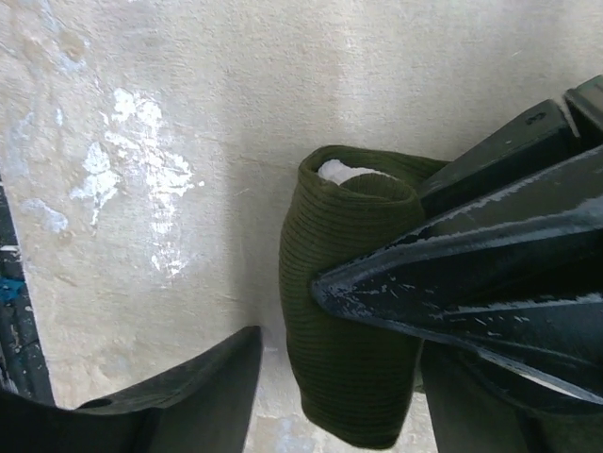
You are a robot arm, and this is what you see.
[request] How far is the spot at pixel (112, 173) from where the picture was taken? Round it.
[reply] It's about 0.14 m away.
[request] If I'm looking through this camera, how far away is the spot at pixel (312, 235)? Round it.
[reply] 0.11 m or so.
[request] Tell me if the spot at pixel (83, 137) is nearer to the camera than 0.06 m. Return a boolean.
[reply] False
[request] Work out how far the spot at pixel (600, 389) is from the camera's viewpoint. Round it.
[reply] Its depth is about 0.10 m.
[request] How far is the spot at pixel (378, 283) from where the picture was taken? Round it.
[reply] Around 0.10 m.
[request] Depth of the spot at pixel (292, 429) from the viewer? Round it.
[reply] Somewhere near 0.17 m.
